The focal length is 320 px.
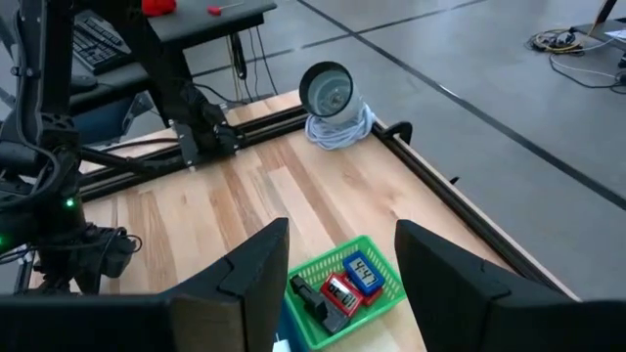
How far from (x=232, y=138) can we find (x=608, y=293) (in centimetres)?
167.3

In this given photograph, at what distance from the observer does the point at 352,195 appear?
24.98 inches

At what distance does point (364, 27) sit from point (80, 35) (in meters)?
3.08

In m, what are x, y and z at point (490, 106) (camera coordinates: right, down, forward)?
(1.325, -0.543, 2.378)

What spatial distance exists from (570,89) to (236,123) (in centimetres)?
280.8

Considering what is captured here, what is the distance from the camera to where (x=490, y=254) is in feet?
1.72

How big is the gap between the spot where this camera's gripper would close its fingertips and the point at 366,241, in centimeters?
39.6

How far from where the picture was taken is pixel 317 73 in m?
0.66

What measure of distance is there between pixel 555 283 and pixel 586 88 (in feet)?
9.21

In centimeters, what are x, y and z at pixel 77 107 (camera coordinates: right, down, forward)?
(-64.7, -19.5, 86.4)

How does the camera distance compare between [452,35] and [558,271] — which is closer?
[558,271]

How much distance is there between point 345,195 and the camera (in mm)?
636

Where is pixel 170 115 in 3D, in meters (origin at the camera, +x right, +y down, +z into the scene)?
(-0.287, -0.125, 0.635)

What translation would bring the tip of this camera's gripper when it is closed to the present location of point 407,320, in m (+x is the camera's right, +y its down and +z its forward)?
(0.124, 0.187, 0.349)

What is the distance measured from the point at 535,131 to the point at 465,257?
254.4 cm

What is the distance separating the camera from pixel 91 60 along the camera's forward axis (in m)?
0.94

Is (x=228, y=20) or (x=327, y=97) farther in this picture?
(x=228, y=20)

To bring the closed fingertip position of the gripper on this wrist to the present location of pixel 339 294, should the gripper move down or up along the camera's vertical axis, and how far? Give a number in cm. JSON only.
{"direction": "down", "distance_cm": 15.3}

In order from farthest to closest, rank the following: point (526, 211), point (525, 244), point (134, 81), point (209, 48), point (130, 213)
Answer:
point (209, 48) > point (526, 211) > point (525, 244) > point (134, 81) > point (130, 213)

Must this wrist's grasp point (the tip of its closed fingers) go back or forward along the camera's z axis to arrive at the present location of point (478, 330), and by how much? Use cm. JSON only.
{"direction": "back", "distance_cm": 4.8}

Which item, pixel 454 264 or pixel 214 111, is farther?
pixel 214 111

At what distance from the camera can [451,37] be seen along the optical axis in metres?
3.27

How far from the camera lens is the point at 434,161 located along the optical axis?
1980mm

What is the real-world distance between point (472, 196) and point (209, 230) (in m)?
1.59

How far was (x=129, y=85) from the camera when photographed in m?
0.92

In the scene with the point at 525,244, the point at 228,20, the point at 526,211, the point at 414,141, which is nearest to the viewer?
the point at 228,20

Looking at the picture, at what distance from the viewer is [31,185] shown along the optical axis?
1.215ft
